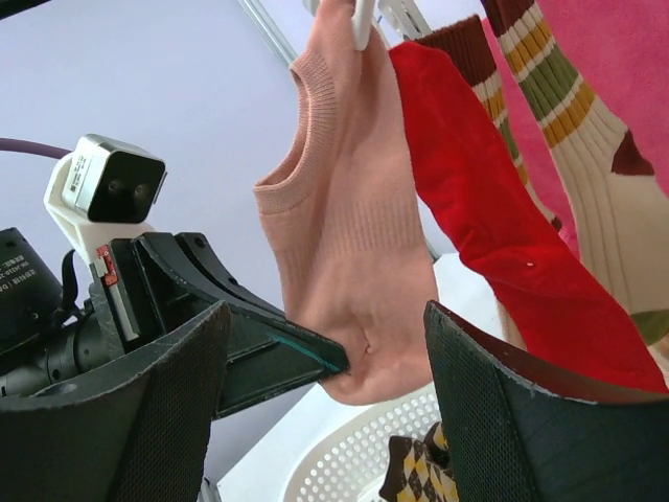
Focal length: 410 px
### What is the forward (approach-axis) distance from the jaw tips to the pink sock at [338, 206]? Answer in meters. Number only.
0.065

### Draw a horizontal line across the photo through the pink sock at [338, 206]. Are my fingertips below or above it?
below

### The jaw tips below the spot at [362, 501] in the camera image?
no

